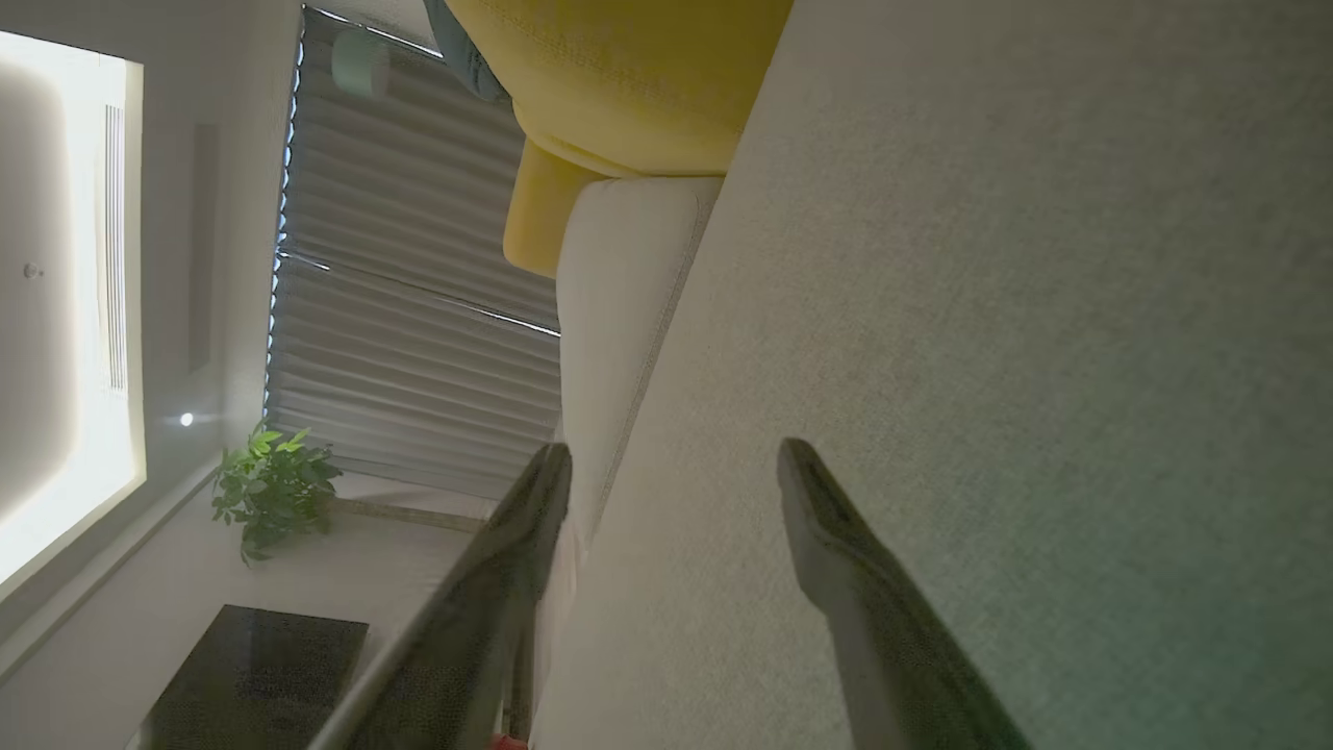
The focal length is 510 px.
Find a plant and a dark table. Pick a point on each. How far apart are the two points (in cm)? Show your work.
Plant: pixel (270, 496), depth ≈ 302.5 cm
Dark table: pixel (259, 678), depth ≈ 233.9 cm
Difference across the image ≈ 88.6 cm
Depth difference = 302.5 − 233.9 = 68.6 cm
Straight-line distance = √(difference across the image² + depth difference²) = √(88.6² + 68.6²) = 112.1 cm
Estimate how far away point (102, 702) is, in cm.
206.1
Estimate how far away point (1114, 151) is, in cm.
11.5
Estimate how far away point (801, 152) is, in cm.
25.5
